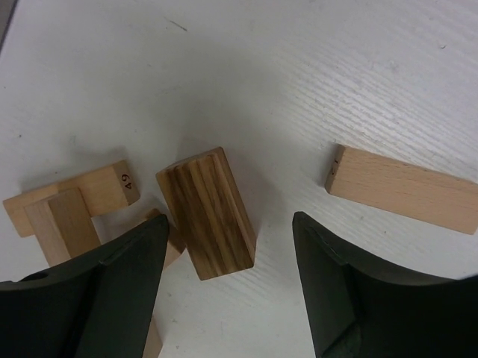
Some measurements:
The left/right gap between the gripper fingers and the heaped wood blocks at 67,209 measures 8.3 cm to the left.
Along the camera's viewing axis, the dark-grained block at 207,212 is 14.1 cm out.
For alignment with the dark-grained block at 207,212, the direction of travel is left.
